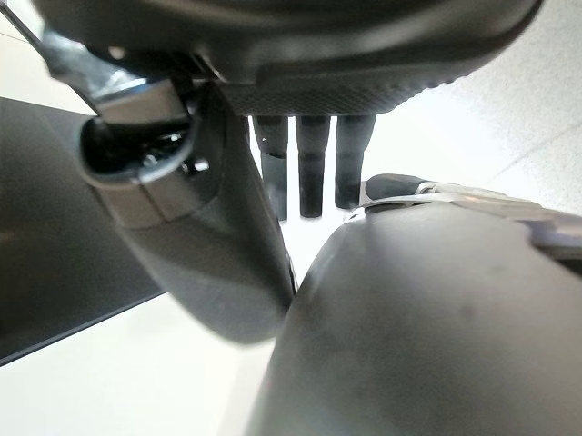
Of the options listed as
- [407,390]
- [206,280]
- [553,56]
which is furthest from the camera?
[553,56]

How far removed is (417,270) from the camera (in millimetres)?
75

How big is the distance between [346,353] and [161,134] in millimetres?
59

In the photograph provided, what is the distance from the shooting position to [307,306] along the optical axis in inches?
3.16

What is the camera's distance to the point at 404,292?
7.0 centimetres

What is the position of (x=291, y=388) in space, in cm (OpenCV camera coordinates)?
(0.0, 3.6, 6.2)

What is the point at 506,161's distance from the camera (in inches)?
23.78

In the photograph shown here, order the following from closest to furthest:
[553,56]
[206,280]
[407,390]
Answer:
1. [407,390]
2. [206,280]
3. [553,56]

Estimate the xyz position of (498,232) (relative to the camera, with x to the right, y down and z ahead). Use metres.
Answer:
(0.063, 0.001, 0.084)

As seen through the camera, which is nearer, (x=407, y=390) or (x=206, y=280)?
(x=407, y=390)

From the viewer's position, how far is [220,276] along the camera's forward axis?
0.233 feet

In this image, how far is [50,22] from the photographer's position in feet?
0.131

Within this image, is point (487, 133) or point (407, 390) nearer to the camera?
point (407, 390)

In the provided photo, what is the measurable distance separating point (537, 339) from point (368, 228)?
0.058 meters

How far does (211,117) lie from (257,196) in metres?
0.021

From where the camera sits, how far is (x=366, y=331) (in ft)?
0.209

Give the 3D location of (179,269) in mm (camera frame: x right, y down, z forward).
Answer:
(-27, 10, 67)

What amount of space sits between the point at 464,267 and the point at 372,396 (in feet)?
0.139

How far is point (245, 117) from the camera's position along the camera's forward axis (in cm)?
7.1

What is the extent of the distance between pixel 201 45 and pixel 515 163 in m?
0.752

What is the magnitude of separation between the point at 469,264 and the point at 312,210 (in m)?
0.090

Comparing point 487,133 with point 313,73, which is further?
point 487,133

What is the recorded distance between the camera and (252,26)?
1.71 inches
